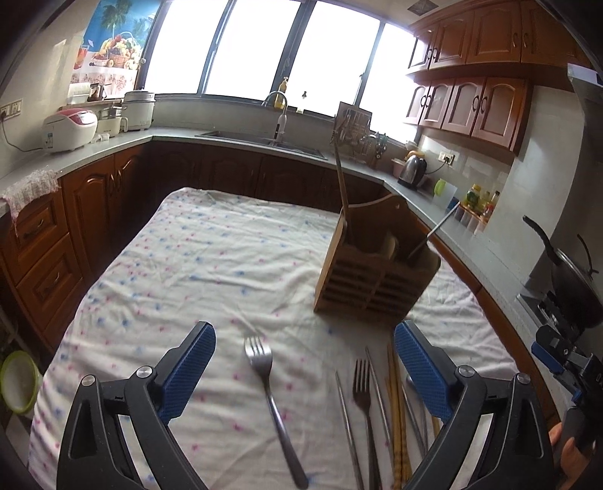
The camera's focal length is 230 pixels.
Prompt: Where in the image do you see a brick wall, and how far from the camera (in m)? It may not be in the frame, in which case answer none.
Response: none

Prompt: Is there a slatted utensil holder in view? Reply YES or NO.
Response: YES

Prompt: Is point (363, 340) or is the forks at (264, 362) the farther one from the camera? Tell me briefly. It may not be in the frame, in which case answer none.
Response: Of the two, point (363, 340) and the forks at (264, 362), the farther is point (363, 340).

